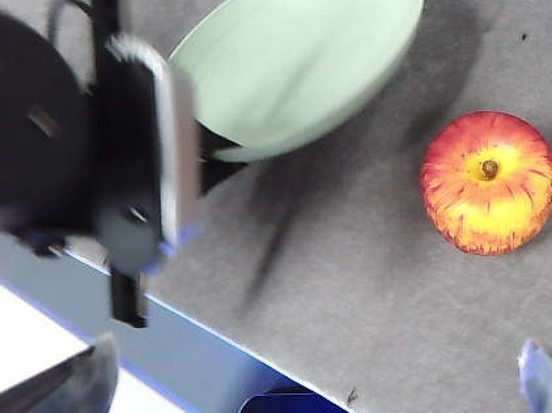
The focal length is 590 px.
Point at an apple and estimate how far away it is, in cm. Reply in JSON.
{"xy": [487, 183], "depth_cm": 28.9}
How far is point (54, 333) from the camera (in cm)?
43.7
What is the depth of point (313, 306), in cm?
37.1
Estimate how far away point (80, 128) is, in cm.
21.2
